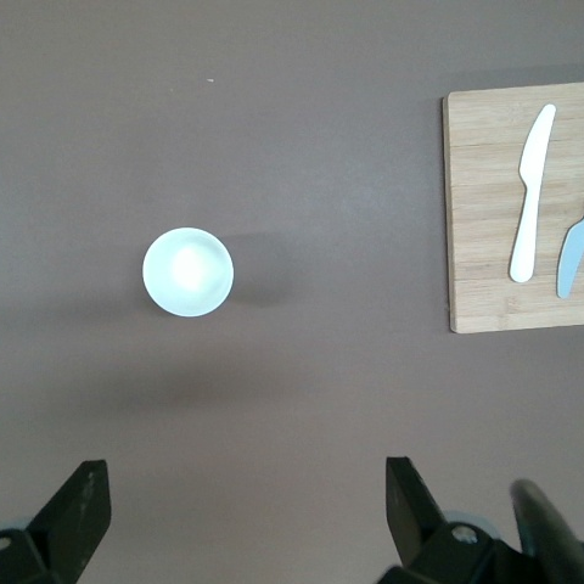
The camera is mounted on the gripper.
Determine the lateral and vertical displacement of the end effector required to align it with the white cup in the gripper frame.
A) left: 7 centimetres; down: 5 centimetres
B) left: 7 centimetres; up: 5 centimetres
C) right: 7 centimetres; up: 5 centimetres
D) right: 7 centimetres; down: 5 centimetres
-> B
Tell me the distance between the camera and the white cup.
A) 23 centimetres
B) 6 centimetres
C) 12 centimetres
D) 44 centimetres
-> D
